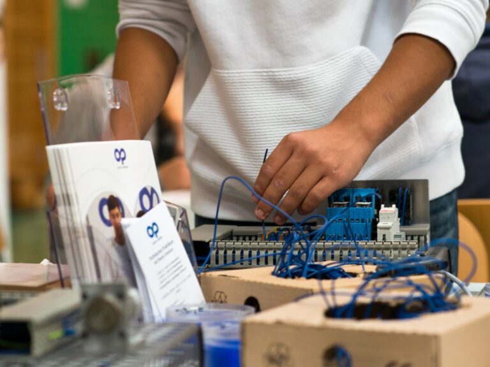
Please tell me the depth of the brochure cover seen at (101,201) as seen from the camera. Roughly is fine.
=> Roughly 151 cm from the viewpoint.
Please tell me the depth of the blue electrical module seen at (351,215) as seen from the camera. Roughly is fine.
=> Roughly 186 cm from the viewpoint.
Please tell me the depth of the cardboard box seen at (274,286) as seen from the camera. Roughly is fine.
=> Roughly 151 cm from the viewpoint.
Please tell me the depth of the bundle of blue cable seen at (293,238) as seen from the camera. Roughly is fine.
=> Roughly 167 cm from the viewpoint.
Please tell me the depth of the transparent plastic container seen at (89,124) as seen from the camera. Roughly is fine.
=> Roughly 162 cm from the viewpoint.
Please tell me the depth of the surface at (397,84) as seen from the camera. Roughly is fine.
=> Roughly 187 cm from the viewpoint.
